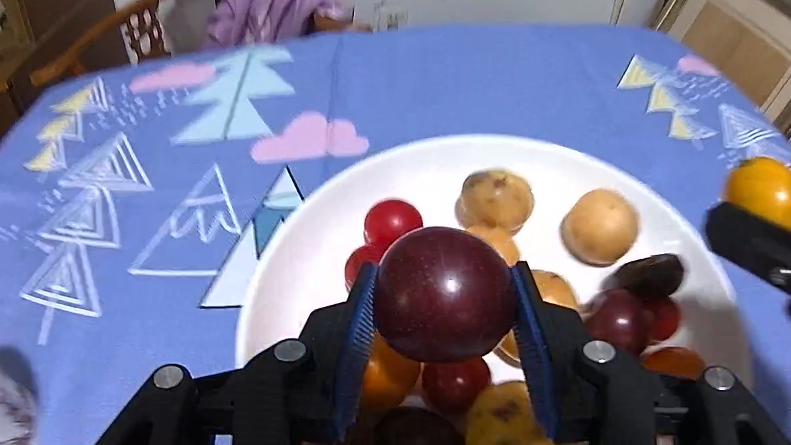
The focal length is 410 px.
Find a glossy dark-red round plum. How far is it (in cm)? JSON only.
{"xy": [443, 288], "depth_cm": 9.7}
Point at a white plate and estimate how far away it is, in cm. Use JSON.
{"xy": [447, 158], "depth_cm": 25.0}
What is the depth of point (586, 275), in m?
0.23
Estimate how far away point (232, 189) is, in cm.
25.5
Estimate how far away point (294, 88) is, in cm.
33.0
